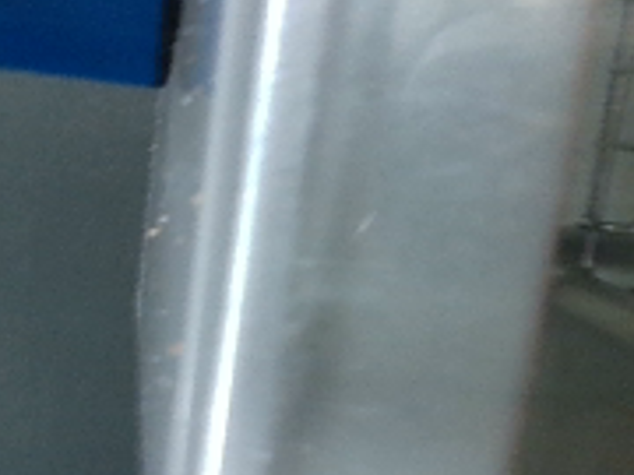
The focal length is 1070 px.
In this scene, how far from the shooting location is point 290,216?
7.8 cm

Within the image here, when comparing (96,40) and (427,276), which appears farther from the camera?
(96,40)

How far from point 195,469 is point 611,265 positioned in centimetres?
22.7

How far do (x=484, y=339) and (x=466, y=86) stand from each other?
0.059 feet

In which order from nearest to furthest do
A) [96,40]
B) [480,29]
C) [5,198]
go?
1. [480,29]
2. [96,40]
3. [5,198]

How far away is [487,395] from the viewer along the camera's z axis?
77mm

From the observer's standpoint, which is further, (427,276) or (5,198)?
(5,198)

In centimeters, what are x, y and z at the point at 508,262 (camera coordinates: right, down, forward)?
(1.3, 0.2, 7.6)

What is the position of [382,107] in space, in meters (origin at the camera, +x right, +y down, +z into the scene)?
(0.005, -0.009, 0.075)

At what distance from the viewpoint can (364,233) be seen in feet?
0.251

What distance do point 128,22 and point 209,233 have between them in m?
0.068

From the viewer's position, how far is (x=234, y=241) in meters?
0.081

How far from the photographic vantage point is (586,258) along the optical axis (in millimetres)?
289

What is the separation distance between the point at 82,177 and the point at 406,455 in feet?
1.287

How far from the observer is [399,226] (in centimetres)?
7.6

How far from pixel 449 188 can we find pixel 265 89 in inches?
0.59

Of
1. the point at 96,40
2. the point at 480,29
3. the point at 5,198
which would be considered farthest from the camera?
the point at 5,198

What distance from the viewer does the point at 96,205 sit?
460 mm

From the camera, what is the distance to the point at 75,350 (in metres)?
0.488

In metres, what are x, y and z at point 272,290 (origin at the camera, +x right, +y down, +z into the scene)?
(-0.003, 0.004, 0.078)

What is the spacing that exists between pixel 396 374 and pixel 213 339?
1.5cm

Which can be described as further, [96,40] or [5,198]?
[5,198]

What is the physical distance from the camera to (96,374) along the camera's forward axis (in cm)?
49.4
